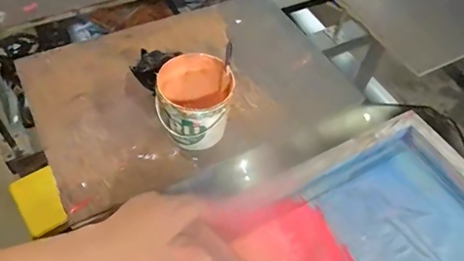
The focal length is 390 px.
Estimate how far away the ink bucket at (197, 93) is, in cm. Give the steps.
Opposite edges: (195, 52), (195, 150)
Real span ≈ 16.9 cm
Span in pixels = 150 − 52 = 98 px
Distance from the camera = focal length × real span / span in pixels = 390 × 16.9 / 98 = 67.3 cm
